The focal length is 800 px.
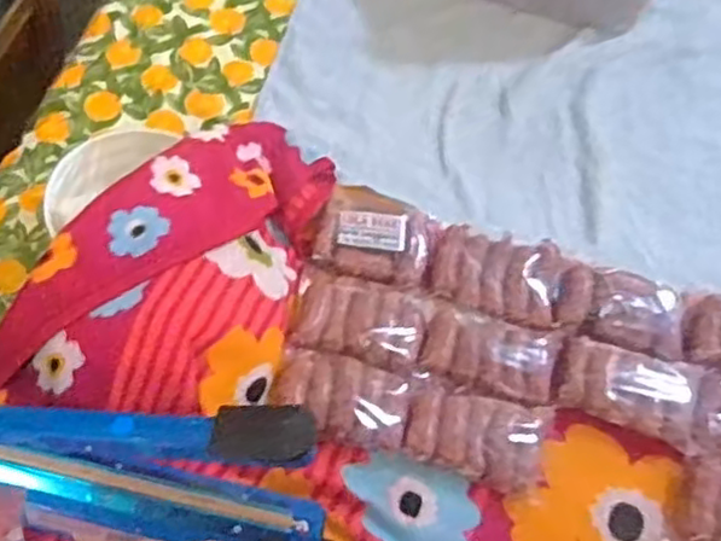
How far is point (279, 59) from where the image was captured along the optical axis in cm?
106.2

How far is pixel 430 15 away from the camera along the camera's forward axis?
1181mm

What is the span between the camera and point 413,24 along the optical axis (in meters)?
1.17

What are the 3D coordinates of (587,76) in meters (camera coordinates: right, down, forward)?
(0.270, -0.238, 1.108)

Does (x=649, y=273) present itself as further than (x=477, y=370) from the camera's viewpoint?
Yes

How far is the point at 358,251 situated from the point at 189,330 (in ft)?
0.77

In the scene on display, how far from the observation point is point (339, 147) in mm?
982

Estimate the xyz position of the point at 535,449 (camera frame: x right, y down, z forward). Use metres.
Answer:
(0.164, 0.178, 0.827)

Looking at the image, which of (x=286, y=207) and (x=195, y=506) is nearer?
(x=195, y=506)

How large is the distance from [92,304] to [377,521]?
338 millimetres

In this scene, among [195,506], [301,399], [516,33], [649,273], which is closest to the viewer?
[195,506]

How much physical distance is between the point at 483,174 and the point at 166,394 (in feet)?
1.62

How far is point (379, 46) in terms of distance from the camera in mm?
1126

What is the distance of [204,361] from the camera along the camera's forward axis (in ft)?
2.48

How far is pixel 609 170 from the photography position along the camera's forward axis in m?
1.07

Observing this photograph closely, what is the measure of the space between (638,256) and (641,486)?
29.2 centimetres

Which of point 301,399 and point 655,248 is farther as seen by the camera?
point 655,248

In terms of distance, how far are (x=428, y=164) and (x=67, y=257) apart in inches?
18.45

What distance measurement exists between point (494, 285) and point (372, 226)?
146 millimetres

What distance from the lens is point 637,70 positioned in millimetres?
1089

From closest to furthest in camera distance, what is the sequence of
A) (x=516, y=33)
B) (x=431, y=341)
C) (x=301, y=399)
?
(x=301, y=399) → (x=431, y=341) → (x=516, y=33)

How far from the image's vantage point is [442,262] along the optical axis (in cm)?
92.1

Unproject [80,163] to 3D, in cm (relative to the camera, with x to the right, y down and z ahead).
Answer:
(-29.2, -11.2, 80.3)
